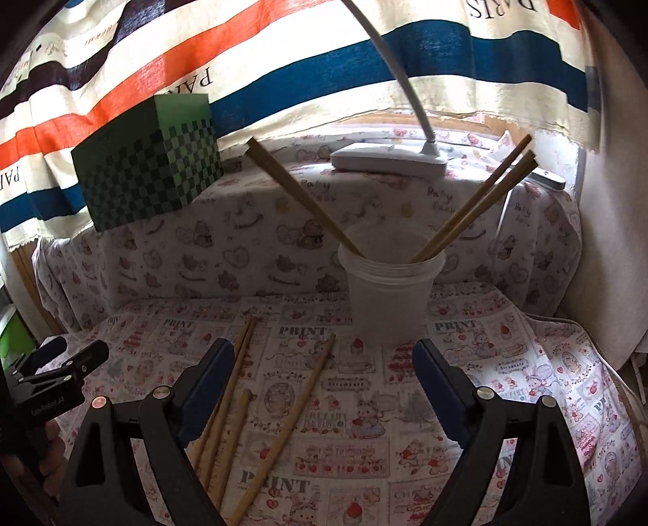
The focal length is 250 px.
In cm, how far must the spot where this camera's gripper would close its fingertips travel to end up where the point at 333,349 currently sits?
12.5

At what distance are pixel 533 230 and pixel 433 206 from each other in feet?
0.521

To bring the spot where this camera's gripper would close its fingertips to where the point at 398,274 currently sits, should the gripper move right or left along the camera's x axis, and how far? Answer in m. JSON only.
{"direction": "right", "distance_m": 0.055}

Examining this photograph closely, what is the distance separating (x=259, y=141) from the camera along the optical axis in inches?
12.32

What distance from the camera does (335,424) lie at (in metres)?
0.178

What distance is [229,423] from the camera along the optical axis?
179 millimetres

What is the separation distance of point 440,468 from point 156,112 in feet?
1.299

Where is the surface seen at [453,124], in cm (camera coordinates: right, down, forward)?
(21.3, -24.4, 31.5)

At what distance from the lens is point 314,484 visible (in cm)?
13.4

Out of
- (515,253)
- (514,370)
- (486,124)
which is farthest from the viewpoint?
(486,124)

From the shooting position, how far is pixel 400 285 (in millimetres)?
185

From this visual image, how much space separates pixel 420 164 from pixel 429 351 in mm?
195

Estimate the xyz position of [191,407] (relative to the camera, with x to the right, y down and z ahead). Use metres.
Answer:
(-0.044, 0.045, 0.066)

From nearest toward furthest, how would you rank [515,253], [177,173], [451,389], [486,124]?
1. [451,389]
2. [177,173]
3. [515,253]
4. [486,124]

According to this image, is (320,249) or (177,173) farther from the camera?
(320,249)

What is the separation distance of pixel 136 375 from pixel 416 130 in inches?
19.79

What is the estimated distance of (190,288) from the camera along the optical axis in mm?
322

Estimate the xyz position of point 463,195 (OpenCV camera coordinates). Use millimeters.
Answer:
(154, -86, 235)

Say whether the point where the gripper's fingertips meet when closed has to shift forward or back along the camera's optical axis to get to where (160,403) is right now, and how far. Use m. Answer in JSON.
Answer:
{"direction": "back", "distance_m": 0.069}

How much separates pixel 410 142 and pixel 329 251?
0.200 metres

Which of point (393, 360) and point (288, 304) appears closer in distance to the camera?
point (393, 360)

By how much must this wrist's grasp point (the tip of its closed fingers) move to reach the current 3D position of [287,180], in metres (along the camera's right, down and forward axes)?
(-0.026, -0.101, 0.033)

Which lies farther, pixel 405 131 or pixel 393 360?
pixel 405 131

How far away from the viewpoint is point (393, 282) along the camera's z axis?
185 millimetres

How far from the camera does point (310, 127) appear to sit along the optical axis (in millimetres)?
301

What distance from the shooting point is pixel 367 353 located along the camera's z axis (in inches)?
9.33

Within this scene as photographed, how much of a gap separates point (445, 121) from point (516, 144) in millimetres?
133
